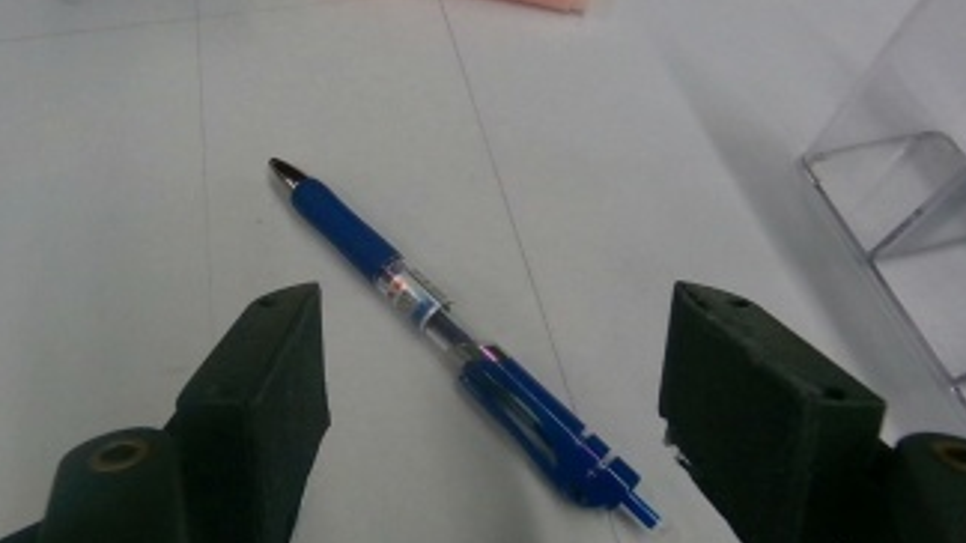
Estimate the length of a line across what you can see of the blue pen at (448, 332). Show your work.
Actual size ≈ 14.0 cm
Endpoints: (274, 158), (622, 506)
Apparent size = √((622 − 274)² + (506 − 158)²) = 492 px
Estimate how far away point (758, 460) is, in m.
0.078
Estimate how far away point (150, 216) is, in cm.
19.9
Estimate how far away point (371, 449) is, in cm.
16.5
